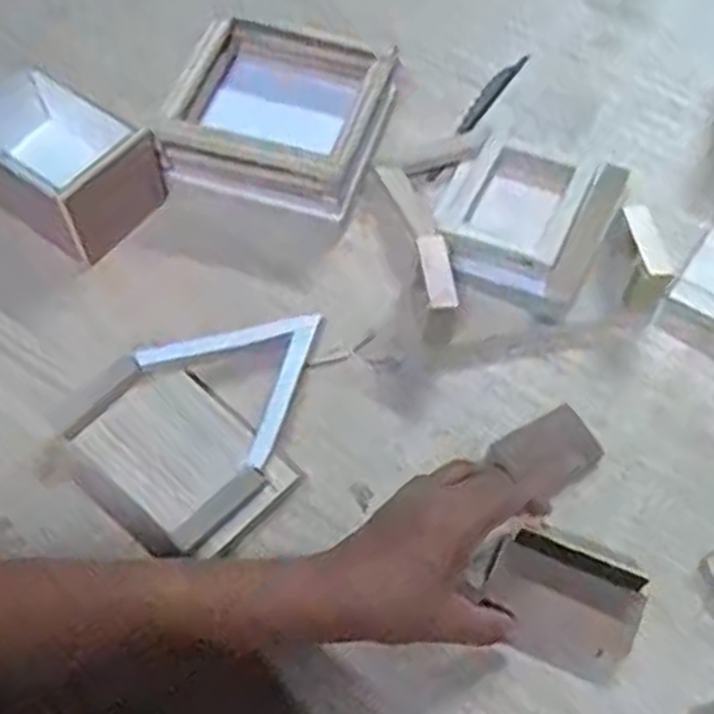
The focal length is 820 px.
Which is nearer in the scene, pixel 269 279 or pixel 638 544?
pixel 638 544

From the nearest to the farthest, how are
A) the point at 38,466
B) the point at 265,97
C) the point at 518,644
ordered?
the point at 518,644
the point at 38,466
the point at 265,97

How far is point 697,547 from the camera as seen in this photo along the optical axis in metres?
0.488

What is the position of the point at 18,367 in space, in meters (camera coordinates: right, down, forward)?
(-0.216, 0.008, 0.536)

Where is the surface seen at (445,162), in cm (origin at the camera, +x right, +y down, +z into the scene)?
(6.7, -14.3, 63.5)

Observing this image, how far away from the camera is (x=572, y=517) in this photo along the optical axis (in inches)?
19.54

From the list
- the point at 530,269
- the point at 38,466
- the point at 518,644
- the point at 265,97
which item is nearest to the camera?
the point at 518,644

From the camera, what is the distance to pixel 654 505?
1.651 ft

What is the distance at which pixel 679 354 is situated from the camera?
55.6 centimetres

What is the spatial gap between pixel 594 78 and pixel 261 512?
453mm

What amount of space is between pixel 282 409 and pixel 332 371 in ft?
0.168

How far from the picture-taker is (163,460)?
517mm

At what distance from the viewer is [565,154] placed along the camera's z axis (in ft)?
2.034

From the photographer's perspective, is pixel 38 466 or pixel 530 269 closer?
pixel 38 466

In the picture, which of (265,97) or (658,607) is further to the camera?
(265,97)

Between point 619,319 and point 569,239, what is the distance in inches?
2.51

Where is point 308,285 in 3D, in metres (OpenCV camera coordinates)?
(-0.033, -0.048, 0.587)

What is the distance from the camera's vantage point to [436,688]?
44.2 cm

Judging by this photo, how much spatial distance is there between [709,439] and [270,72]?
408 millimetres

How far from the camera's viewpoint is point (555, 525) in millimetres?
494

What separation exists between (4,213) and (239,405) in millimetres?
220

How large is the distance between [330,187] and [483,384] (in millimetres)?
170

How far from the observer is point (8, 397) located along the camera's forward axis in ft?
1.710
